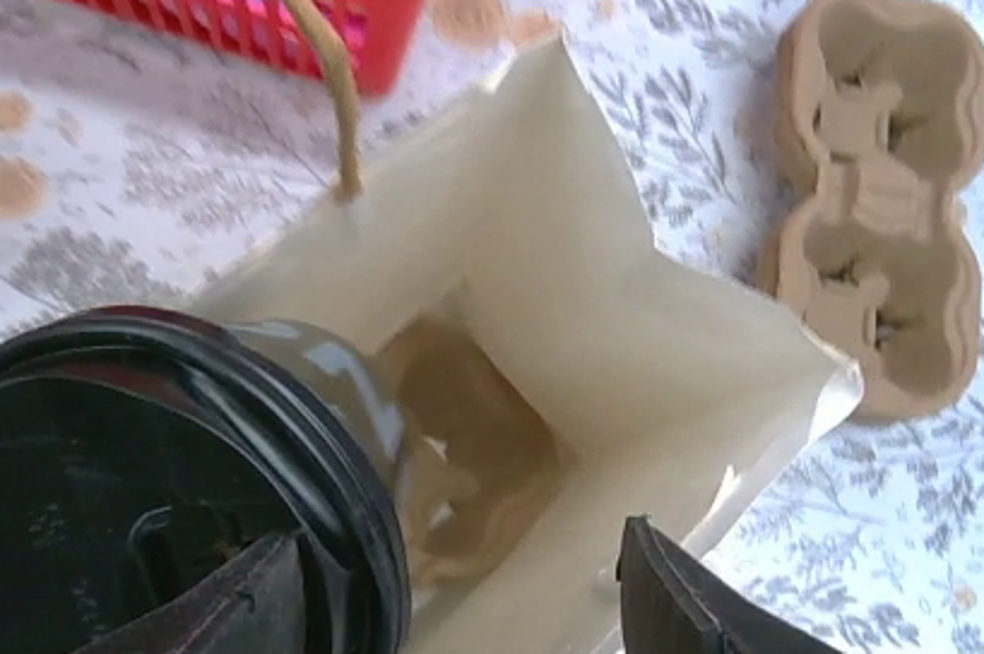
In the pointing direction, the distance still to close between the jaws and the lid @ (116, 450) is 1.1cm.
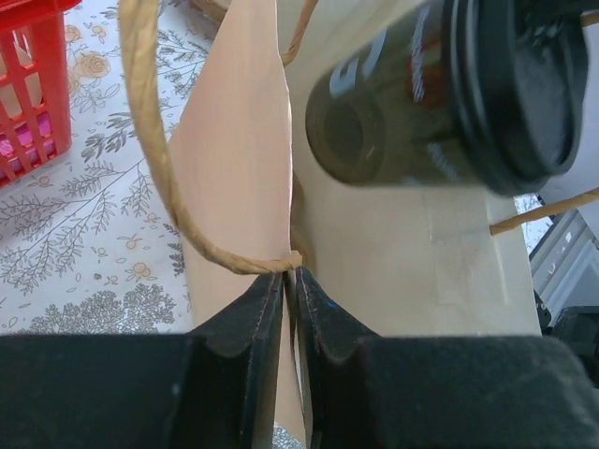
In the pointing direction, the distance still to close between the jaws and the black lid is 2.7cm.
